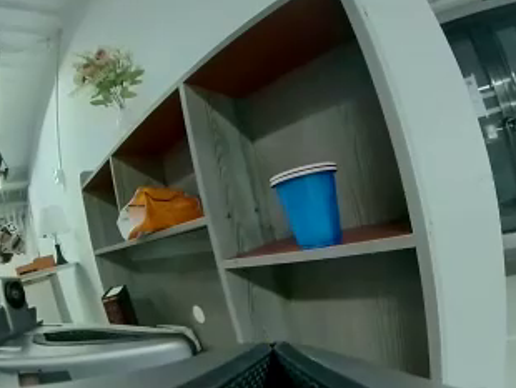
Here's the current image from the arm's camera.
A gripper closing on the cup needs an opening of about 6 cm.
The distance between the lens and the cup is 25 cm.
Judging from the image, the cup is about 8 cm long.
